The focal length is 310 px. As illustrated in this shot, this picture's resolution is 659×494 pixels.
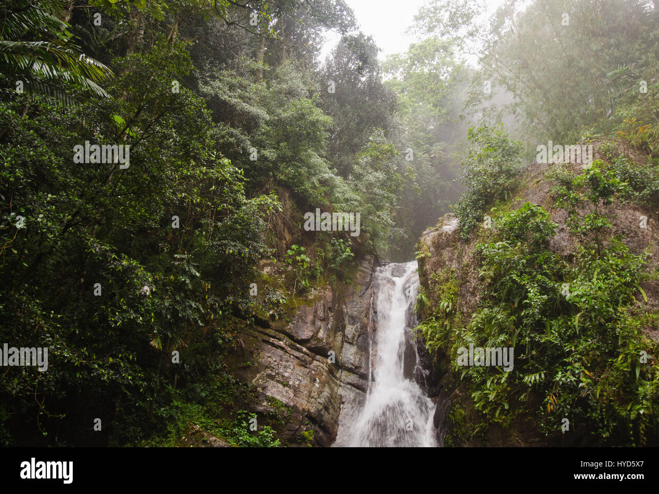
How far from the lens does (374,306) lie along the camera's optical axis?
13.7 meters

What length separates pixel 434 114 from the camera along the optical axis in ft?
96.4

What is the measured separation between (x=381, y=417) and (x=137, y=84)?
11.6 meters

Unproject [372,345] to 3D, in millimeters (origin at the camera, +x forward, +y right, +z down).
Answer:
(12578, 1764, 3992)

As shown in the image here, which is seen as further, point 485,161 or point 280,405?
point 485,161

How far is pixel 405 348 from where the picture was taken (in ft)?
40.6

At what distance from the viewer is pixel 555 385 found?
6.34 meters

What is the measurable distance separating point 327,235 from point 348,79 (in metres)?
11.5

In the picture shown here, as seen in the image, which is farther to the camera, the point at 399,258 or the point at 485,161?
the point at 399,258

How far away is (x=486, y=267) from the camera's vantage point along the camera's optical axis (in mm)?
8842

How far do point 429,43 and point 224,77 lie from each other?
2035 centimetres

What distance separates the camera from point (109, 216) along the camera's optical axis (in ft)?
18.9

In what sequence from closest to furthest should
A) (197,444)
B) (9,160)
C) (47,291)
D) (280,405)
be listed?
(9,160) < (47,291) < (197,444) < (280,405)

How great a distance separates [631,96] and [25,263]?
17240mm

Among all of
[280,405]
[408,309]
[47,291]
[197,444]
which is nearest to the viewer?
[47,291]

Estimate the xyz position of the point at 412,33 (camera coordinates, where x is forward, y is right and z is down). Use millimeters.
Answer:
(22697, 6109, -15594)

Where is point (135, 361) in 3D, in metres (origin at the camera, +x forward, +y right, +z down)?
(6.82, -4.22, 2.49)

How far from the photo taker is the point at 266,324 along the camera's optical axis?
10019mm

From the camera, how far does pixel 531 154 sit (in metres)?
14.6

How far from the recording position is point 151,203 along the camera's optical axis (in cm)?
648

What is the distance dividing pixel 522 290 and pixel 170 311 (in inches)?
332

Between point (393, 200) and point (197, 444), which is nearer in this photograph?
point (197, 444)

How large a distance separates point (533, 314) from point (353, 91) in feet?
54.9
